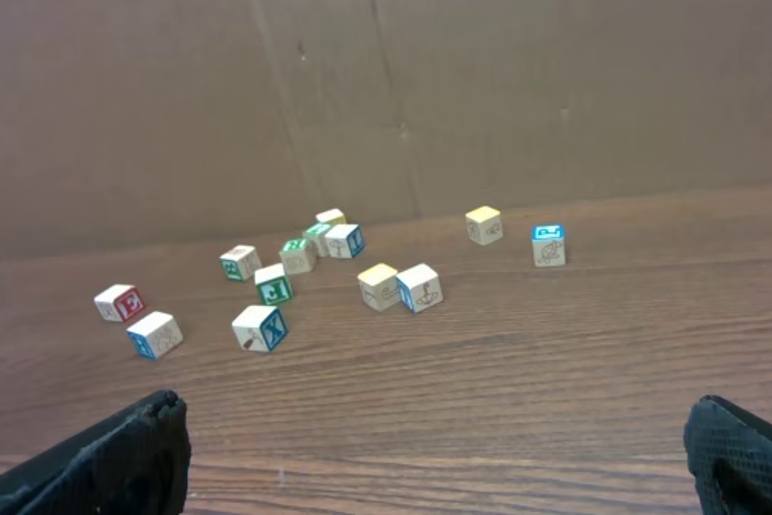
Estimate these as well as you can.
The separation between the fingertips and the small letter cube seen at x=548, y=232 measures 0.401 m.
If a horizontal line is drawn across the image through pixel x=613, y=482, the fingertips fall above it.
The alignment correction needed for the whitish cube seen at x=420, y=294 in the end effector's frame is 0.028 m to the left and 0.165 m down.
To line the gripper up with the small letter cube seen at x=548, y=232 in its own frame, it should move 0.093 m to the right and 0.126 m down.
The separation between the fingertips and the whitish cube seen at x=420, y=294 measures 0.359 m.
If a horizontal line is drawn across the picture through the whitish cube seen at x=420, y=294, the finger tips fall below it.
